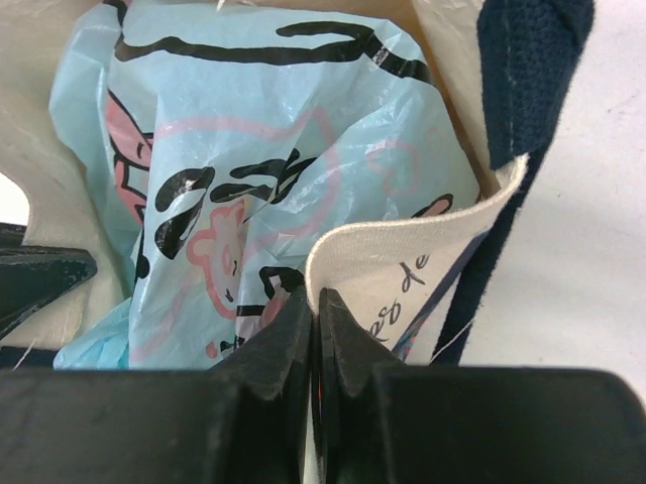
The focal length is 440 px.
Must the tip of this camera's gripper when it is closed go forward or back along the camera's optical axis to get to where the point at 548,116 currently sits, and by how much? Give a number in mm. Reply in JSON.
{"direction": "back", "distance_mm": 20}

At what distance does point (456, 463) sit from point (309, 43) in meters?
0.147

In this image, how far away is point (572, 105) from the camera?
0.325 metres

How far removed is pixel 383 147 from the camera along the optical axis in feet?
0.477

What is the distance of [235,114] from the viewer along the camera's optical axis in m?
0.146

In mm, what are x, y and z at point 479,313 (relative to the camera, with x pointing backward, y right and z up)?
(-358, 129, -58)

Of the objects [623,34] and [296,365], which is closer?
[296,365]

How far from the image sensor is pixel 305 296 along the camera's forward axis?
0.427 ft

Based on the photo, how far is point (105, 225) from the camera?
0.199m

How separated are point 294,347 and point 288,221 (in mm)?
68

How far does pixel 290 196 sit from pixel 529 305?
0.888ft

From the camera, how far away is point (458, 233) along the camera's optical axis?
0.138 m

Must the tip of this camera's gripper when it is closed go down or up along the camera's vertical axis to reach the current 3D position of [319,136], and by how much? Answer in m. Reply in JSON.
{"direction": "up", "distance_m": 0.055}

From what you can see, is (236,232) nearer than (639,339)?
Yes

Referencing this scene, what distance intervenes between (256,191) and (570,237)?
0.281 metres

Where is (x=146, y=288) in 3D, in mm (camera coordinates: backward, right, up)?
(-153, -62, -16)

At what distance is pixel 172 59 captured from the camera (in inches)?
6.20

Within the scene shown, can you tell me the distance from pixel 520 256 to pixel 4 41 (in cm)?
35.3

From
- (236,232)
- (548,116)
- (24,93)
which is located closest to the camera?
(548,116)

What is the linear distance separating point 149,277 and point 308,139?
0.073 meters

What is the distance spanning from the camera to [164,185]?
0.147 metres

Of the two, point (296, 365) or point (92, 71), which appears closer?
point (296, 365)

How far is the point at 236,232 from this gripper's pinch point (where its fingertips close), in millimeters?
36

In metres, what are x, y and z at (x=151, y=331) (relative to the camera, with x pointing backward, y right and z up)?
(-0.159, -0.062, -0.032)

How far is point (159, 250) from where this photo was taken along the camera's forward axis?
5.89 inches

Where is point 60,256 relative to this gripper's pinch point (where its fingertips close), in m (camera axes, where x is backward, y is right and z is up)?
(-0.017, -0.097, 0.012)

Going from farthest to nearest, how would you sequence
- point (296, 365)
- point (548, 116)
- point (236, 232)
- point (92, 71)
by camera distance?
point (92, 71) > point (236, 232) > point (548, 116) > point (296, 365)
